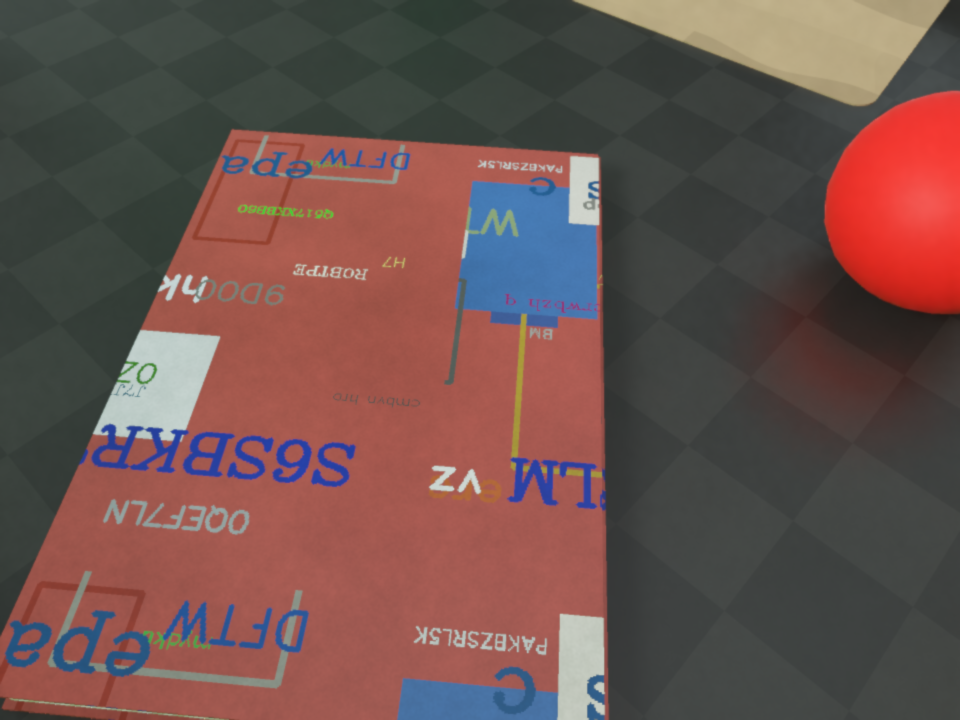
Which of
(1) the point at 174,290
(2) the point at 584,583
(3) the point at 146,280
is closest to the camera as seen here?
(2) the point at 584,583

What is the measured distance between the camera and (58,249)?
27.1cm

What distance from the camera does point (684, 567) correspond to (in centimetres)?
20.4

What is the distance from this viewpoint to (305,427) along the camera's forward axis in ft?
0.697

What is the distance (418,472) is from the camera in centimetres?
20.4

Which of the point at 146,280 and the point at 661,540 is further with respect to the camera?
the point at 146,280

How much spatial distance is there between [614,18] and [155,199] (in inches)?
8.90

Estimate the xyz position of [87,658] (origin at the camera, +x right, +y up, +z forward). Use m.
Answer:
(-0.088, -0.067, 0.174)

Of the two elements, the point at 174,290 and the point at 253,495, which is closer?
the point at 253,495

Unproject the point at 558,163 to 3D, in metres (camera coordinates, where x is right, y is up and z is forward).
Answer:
(0.028, 0.071, 0.283)

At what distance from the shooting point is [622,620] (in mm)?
195

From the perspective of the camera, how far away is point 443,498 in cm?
20.0

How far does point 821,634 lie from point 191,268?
20.9 cm

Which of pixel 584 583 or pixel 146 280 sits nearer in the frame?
pixel 584 583

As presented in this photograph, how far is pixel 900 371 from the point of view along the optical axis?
0.245m

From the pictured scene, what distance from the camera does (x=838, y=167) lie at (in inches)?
9.76

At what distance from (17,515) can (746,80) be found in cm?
31.9

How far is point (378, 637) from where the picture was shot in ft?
0.585

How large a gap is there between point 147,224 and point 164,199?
14 millimetres

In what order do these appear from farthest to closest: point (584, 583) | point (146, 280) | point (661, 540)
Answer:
point (146, 280), point (661, 540), point (584, 583)

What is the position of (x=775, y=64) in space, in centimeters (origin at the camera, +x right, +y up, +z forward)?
(13.2, 13.2, 34.7)

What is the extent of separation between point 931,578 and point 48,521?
0.234 m

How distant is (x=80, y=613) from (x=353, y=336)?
0.328 feet
